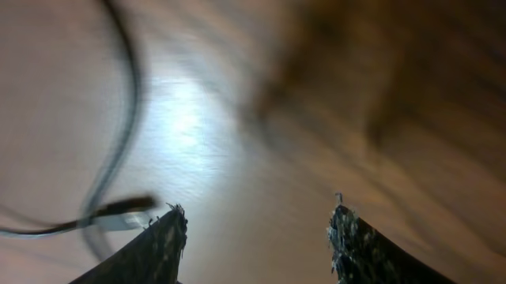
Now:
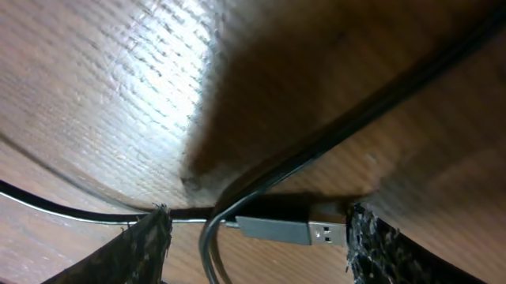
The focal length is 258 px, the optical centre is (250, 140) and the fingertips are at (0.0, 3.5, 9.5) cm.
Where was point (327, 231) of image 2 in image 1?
[133, 218]
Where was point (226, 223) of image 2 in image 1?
[89, 225]
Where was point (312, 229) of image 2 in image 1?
[124, 218]
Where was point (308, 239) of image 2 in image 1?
[124, 225]
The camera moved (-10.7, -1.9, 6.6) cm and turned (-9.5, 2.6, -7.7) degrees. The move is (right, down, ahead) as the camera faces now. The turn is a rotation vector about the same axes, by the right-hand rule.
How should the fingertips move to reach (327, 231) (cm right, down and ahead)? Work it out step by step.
In image 1: (133, 218)
Lens distortion: small
With the camera's turn undone = (133, 218) rotated by (9.5, -2.6, 7.7) degrees = (116, 158)
Disparity in x = 116 − 327 = -211 px
Pixels from centre = 116 − 250 = -134 px
Depth = (focal length × move right − pixels from centre × move ahead) ÷ disparity = (258 × (-10.7) − (-134) × 6.6) ÷ (-211) = (-2760.6 − (-884.4)) ÷ (-211) = -1876.2 ÷ (-211) = 8.9 cm
Right of the camera = (x − centre x) × depth ÷ focal length = (327 − 250) × 8.9 ÷ 258 = 2.7 cm
Down from the camera = (y − centre y) × depth ÷ focal length = (231 − 140) × 8.9 ÷ 258 = 3.1 cm
Offset = (right, down, depth) − fingertips = (2.7, 3.1, 8.9) − (0.0, 3.5, 9.5) = (2.7, -0.4, -0.6) cm
Would the fingertips close on that exact spot? maybe
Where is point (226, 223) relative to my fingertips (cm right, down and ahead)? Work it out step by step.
In image 1: (89, 225)
Lens distortion: small
With the camera's turn undone = (89, 225) rotated by (9.5, -2.6, 7.7) degrees = (71, 159)
Disparity in x = 71 − 226 = -155 px
Pixels from centre = 71 − 250 = -179 px
Depth = (focal length × move right − pixels from centre × move ahead) ÷ disparity = (258 × (-10.7) − (-179) × 6.6) ÷ (-155) = (-2760.6 − (-1181.4)) ÷ (-155) = -1579.2 ÷ (-155) = 10.2 cm
Right of the camera = (x − centre x) × depth ÷ focal length = (226 − 250) × 10.2 ÷ 258 = -0.9 cm
Down from the camera = (y − centre y) × depth ÷ focal length = (223 − 140) × 10.2 ÷ 258 = 3.3 cm
Offset = (right, down, depth) − fingertips = (-0.9, 3.3, 10.2) − (0.0, 3.5, 9.5) = (-0.9, -0.2, 0.7) cm
Would the fingertips close on that exact spot? maybe
